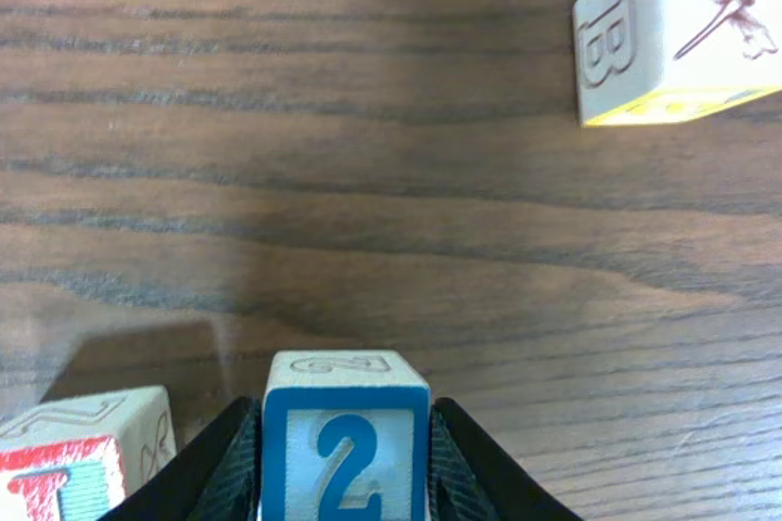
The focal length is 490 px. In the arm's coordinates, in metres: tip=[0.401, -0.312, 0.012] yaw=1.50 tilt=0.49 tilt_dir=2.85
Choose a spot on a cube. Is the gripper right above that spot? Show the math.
Cube: at (49, 469)
Going straight down, the gripper lands at: (335, 424)
Error right in the picture ≈ -0.049 m
Error up in the picture ≈ -0.003 m
Picture right, in the arm's axes = (cos(yaw), sin(yaw)) = (cos(1.50), sin(1.50)) = (0.071, 0.997)
Picture up, in the arm's axes = (-sin(yaw), cos(yaw)) = (-0.997, 0.071)
Move = error right × picture right + error up × picture up = -0.049 × (0.071, 0.997) + (-0.003) × (-0.997, 0.071) = (0.000, -0.049) m
Goal = tip + move = (0.401, -0.312) + (0.000, -0.049) = (0.401, -0.361) m
Distance to move = √(0.000² + (-0.049)²) = 0.049 m
Lined up (within 0.02 m)? 0.049 ≥ 0.02, so no
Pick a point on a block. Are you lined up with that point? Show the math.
Block: at (347, 396)
Going straight down, the gripper lands at: (335, 424)
Error right in the picture ≈ 0.000 m
Error up in the picture ≈ 0.009 m
Picture right, in the arm's axes = (cos(yaw), sin(yaw)) = (cos(1.50), sin(1.50)) = (0.071, 0.997)
Picture up, in the arm's axes = (-sin(yaw), cos(yaw)) = (-0.997, 0.071)
Move = error right × picture right + error up × picture up = 0.000 × (0.071, 0.997) + 0.009 × (-0.997, 0.071) = (-0.009, 0.001) m
Goal = tip + move = (0.401, -0.312) + (-0.009, 0.001) = (0.392, -0.311) m
Distance to move = √((-0.009)² + 0.001²) = 0.009 m
Lined up (within 0.02 m)? 0.009 < 0.02, so yes
